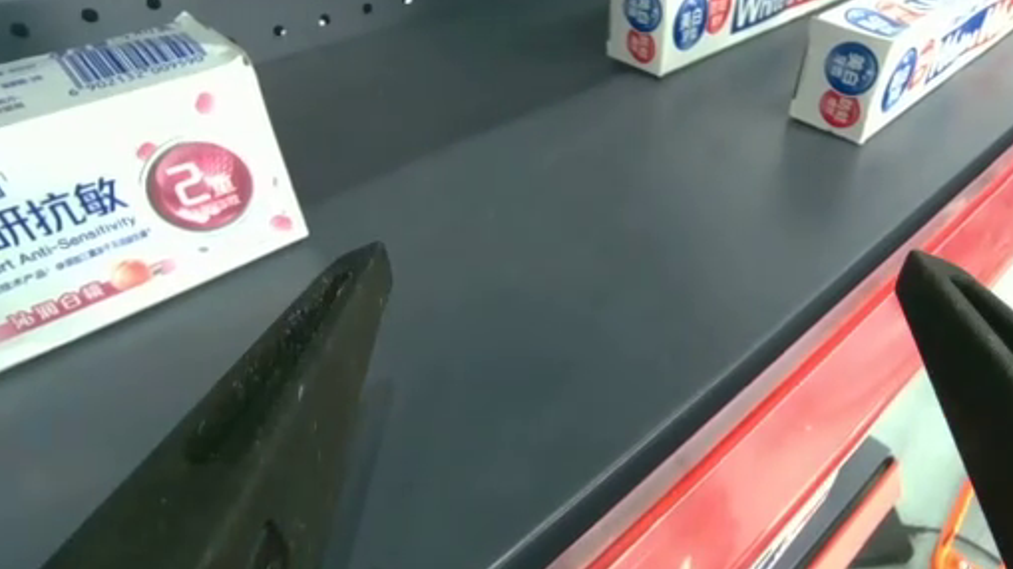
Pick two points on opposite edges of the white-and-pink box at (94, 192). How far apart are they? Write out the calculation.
Actual size: about 8.1 cm
Edge pixels: (49, 54), (134, 313)
Apparent size = sqrt((134 - 49)^2 + (313 - 54)^2) = 273 px
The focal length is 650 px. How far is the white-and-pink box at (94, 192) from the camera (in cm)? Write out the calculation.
Distance = focal length * actual size / apparent size = 650 * 8.1 / 273 = 19.3 cm
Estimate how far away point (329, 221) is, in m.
0.242
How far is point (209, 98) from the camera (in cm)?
19.1
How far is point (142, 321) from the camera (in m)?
0.203
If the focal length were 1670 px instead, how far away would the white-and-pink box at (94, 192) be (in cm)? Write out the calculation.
Distance = focal length * actual size / apparent size = 1670 * 8.1 / 273 = 49.5 cm
